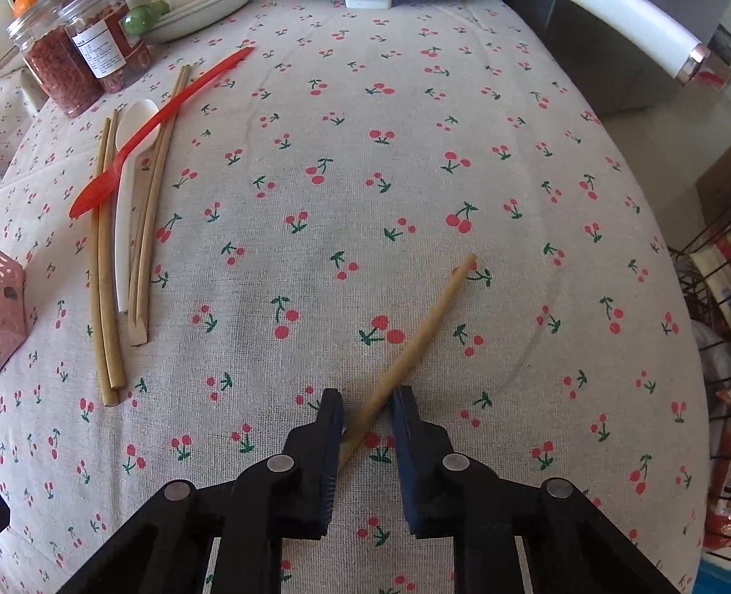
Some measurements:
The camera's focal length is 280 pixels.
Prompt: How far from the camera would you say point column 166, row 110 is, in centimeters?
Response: 17.3 centimeters

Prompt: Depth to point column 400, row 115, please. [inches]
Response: 6.9 inches

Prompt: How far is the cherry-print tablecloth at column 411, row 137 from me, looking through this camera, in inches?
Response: 6.6 inches

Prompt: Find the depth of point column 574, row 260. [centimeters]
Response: 14.2 centimeters

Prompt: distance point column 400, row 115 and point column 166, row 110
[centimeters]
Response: 15.9 centimeters

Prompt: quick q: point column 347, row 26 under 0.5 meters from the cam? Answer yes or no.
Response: yes

